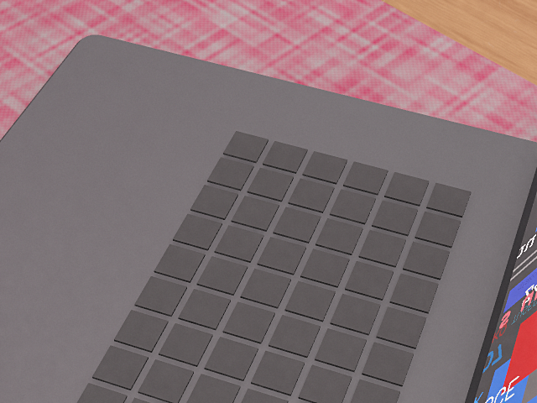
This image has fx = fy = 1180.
[request] How far away from the viewer does the surface at column 381, row 346 sit?
(A) 18 in
(B) 4 in
(C) 37 in
(D) 9 in
[reply] (A) 18 in
[request] Which one's nearer, the surface at column 96, row 195 or the surface at column 533, row 70?
(A) the surface at column 533, row 70
(B) the surface at column 96, row 195
[reply] (B) the surface at column 96, row 195
[request] If I'm looking through this camera, how far away is the surface at column 148, row 63?
(A) 33 in
(B) 23 in
[reply] (B) 23 in
[request] Farther one, the surface at column 513, row 9 or the surface at column 112, row 106?
(A) the surface at column 112, row 106
(B) the surface at column 513, row 9
[reply] (B) the surface at column 513, row 9
